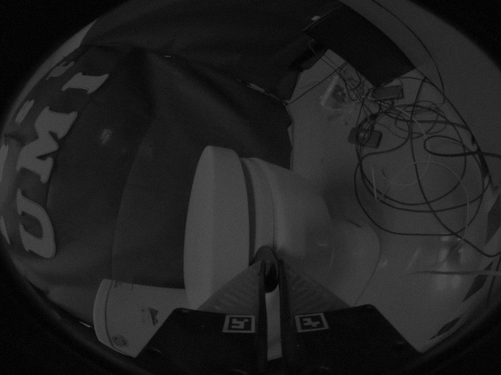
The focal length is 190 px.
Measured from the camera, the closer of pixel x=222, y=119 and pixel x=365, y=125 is pixel x=365, y=125.
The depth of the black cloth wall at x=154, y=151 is 65.1 centimeters.
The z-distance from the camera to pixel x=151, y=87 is 65.8 centimeters.
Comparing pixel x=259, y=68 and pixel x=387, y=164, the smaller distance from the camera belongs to pixel x=387, y=164.
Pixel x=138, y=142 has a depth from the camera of 62.2 centimeters.
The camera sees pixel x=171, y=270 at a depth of 59.2 centimeters.
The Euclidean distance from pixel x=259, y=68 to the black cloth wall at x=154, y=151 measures 66.3 centimeters.
